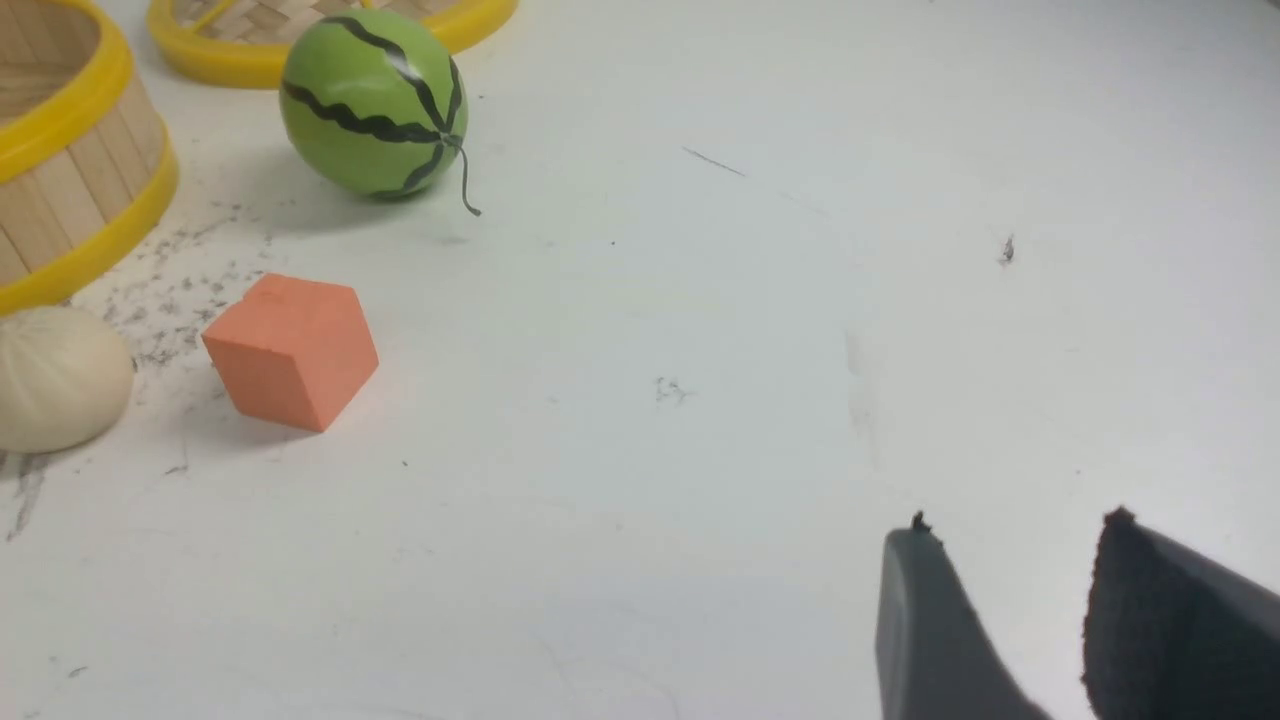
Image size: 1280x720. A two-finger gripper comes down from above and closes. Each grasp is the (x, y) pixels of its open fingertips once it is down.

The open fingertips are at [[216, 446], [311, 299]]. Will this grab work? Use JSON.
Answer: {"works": true}

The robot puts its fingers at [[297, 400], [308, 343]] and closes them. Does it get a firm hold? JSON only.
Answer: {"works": false, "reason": "too_narrow"}

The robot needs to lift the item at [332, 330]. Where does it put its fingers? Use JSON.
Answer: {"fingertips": [[260, 434], [371, 320]]}

